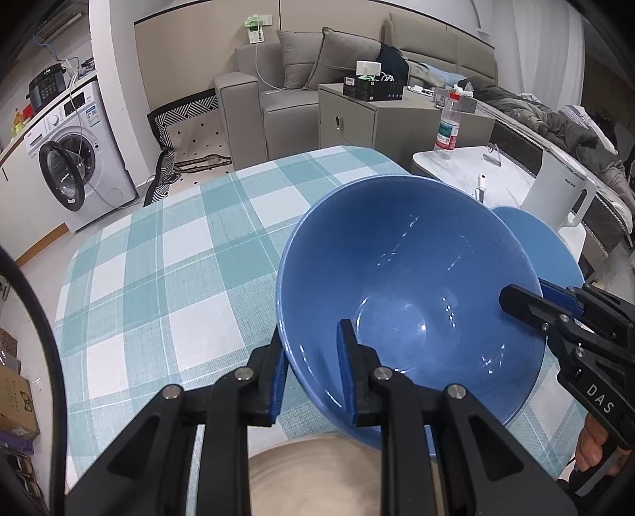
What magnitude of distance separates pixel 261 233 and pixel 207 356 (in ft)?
0.571

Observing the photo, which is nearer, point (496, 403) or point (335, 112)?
point (496, 403)

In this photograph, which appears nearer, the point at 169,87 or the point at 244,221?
the point at 244,221

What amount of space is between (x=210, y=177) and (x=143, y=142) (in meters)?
0.537

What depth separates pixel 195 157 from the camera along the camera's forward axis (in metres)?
1.453

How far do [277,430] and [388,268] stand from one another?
167 mm

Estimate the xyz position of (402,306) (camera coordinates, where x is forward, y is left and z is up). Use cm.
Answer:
(18.7, -7.0, -3.5)

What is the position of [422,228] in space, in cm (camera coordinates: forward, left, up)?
(17.4, -8.2, 2.7)

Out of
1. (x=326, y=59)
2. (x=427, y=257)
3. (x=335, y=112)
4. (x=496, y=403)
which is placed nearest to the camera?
(x=496, y=403)

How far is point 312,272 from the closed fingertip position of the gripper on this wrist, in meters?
0.032

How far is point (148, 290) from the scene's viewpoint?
10.26 inches

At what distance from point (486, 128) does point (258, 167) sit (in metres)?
1.048

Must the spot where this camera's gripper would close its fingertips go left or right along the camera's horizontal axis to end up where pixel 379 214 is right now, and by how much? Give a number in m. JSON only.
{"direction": "right", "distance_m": 0.046}

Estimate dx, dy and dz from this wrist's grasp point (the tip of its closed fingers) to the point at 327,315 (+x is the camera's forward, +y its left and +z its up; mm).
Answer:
(20, -7, 2)

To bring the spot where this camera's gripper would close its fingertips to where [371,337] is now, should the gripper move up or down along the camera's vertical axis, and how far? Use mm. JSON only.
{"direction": "down", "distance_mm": 21}

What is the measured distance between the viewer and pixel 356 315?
0.178m

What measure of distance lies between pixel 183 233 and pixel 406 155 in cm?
75.0

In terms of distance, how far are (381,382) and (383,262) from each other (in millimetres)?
125

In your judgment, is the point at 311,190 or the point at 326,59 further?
the point at 326,59

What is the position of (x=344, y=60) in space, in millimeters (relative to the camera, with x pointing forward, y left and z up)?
(1049, -169, 1191)

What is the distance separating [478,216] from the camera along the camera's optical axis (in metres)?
0.149

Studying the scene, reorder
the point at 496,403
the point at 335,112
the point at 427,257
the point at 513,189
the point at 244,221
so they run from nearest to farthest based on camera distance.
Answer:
1. the point at 496,403
2. the point at 427,257
3. the point at 244,221
4. the point at 513,189
5. the point at 335,112

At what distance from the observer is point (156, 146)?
1351 mm

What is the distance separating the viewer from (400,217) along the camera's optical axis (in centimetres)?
17.2

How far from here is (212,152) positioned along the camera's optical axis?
1483 mm

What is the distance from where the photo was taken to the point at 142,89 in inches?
39.86

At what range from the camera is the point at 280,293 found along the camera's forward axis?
0.109m
